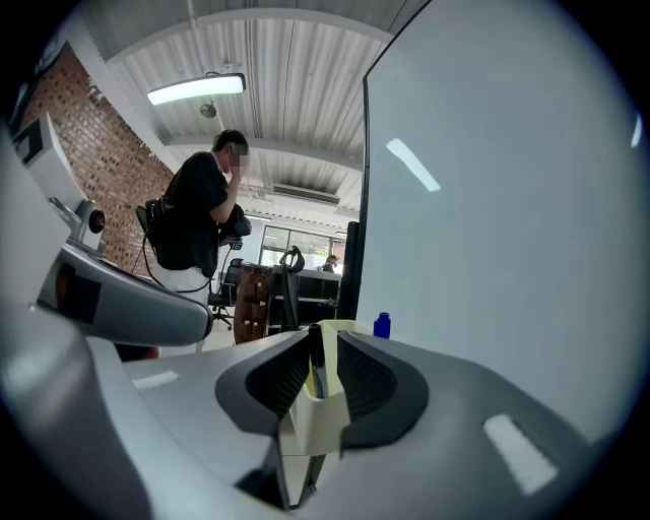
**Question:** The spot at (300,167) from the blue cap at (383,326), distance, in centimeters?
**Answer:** 300.7 centimeters

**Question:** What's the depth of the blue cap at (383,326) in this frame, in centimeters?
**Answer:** 10.8 centimeters or so.

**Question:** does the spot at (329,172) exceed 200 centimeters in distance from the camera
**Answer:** yes

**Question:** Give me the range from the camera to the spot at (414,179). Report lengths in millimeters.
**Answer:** It's about 161 millimeters away.

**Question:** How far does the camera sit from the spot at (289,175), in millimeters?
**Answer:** Roughly 2792 millimeters.

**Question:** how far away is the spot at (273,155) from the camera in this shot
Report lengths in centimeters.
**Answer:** 226.4 centimeters or so.

